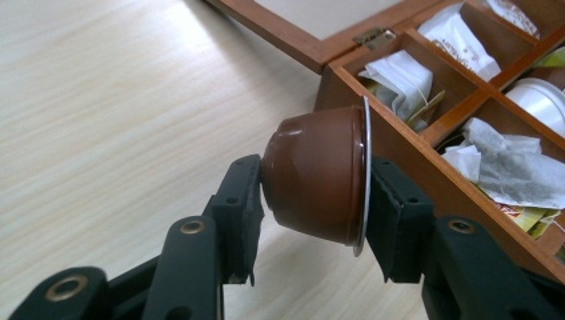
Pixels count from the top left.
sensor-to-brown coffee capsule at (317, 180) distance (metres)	0.087
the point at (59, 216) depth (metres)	0.159
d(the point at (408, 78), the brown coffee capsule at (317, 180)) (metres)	0.116
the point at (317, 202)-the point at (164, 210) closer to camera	point at (317, 202)
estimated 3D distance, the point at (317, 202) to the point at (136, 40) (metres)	0.218
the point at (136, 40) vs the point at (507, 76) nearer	point at (507, 76)
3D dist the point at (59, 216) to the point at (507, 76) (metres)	0.265
